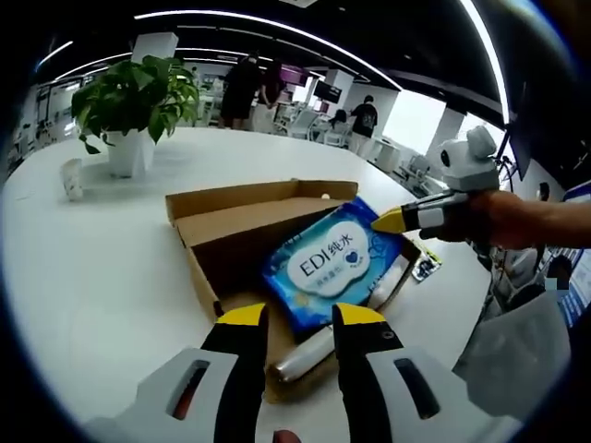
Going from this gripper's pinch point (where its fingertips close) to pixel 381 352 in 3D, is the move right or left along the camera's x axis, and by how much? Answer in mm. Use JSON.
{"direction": "right", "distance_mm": 32}

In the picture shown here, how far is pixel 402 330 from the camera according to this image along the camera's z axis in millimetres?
242

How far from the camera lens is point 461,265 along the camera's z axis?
18.48 inches

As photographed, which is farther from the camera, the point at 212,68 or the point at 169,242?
the point at 212,68

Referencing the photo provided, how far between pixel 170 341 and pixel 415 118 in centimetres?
625.4

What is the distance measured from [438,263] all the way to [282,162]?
59.0 centimetres

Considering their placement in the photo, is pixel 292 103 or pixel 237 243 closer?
pixel 237 243

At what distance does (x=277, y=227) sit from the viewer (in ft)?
0.761

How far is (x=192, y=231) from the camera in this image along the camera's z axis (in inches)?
7.93

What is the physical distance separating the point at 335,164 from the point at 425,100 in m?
5.655

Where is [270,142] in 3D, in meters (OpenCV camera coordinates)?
(-0.150, -0.359, 0.846)

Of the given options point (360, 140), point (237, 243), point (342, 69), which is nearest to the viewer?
point (237, 243)

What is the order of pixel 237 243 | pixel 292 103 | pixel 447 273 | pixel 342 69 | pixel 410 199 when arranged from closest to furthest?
pixel 237 243 → pixel 447 273 → pixel 410 199 → pixel 292 103 → pixel 342 69

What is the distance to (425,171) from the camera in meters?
3.835

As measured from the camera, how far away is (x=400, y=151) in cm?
450.4

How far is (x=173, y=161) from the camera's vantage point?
0.453 metres

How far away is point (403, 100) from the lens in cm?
459.7

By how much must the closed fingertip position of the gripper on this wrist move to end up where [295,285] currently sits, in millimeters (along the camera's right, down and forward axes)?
(-5, 23, 87)

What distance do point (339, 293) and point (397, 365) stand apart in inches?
6.36

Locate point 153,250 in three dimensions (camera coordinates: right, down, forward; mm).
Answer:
(-222, 45, 228)

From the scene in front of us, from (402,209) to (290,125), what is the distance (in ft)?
8.316

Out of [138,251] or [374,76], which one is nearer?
[138,251]

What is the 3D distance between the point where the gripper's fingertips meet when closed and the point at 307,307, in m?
0.088

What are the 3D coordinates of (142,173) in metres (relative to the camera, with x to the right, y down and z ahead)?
(-0.405, -0.120, 0.362)

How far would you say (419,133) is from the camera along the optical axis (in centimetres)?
435.6

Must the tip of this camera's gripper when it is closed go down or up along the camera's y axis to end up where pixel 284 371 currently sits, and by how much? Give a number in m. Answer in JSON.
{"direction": "down", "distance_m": 0.092}

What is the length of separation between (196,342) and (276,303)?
11.5 cm
